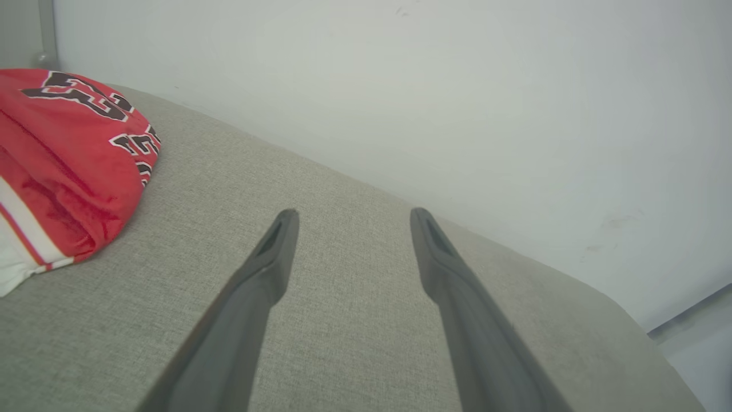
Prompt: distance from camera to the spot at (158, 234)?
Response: Roughly 9.1 inches from the viewpoint.

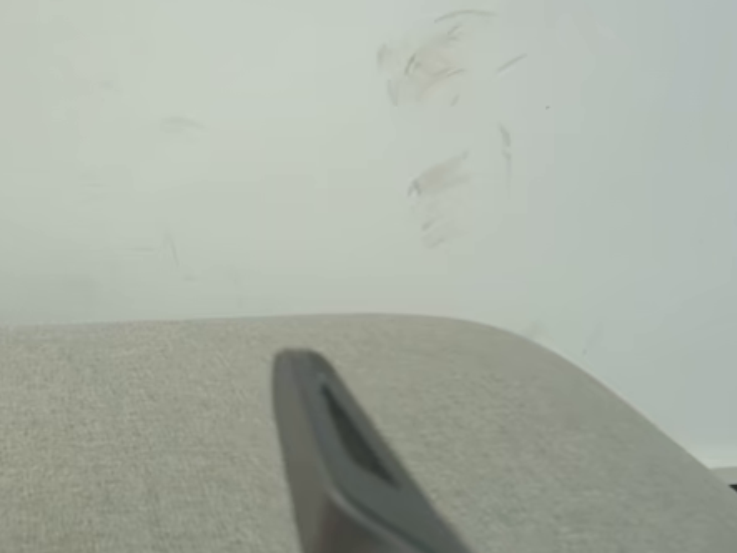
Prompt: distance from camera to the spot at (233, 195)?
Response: Roughly 24.7 inches from the viewpoint.

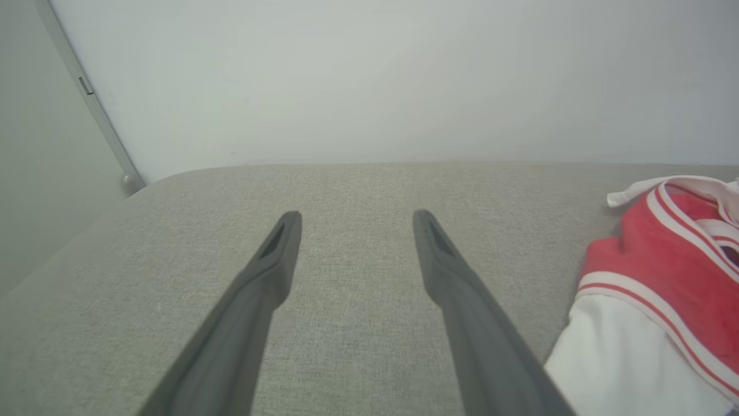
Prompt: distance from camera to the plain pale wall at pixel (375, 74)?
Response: Roughly 20.7 inches from the viewpoint.

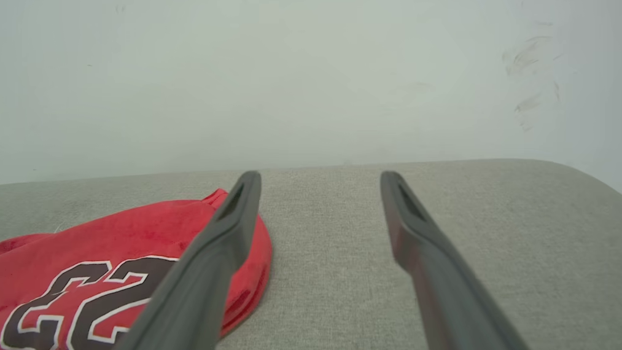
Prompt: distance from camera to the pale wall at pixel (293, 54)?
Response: Roughly 21.7 inches from the viewpoint.

